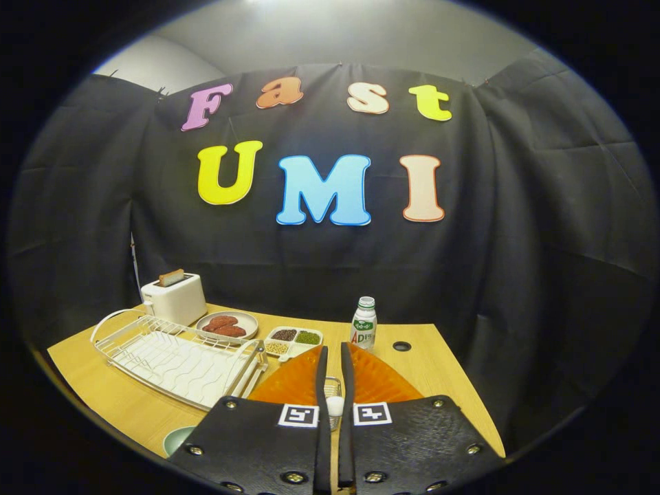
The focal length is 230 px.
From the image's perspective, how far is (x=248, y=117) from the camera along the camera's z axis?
76.9 centimetres

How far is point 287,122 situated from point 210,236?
2.015ft

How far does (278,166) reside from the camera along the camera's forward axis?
2.578ft

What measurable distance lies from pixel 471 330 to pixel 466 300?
149 millimetres

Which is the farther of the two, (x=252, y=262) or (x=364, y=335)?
(x=252, y=262)

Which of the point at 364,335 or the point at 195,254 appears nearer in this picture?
the point at 364,335

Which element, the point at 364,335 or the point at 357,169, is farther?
the point at 357,169

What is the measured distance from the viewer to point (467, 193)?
28.58 inches

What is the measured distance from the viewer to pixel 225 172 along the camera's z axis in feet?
2.63

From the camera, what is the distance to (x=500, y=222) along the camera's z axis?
65.4 centimetres

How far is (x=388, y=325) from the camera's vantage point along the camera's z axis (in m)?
0.70

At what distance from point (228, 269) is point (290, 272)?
0.861ft

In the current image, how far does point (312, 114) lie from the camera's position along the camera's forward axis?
75.3cm

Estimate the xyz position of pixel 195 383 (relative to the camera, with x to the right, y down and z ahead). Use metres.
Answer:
(-0.288, 0.321, 0.324)

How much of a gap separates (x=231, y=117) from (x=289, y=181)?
487 mm

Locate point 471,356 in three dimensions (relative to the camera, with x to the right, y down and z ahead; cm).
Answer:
(57.6, 50.4, 67.9)

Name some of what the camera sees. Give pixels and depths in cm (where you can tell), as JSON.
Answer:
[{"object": "pale green bowl", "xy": [178, 438]}, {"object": "white wire dish rack", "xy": [177, 357]}, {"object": "white spoon", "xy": [335, 404]}, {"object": "orange plate", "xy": [373, 381]}, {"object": "wooden table", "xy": [434, 372], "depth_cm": 42.2}, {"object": "white toaster", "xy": [175, 297], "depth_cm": 52.8}]

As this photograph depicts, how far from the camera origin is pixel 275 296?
0.84 m
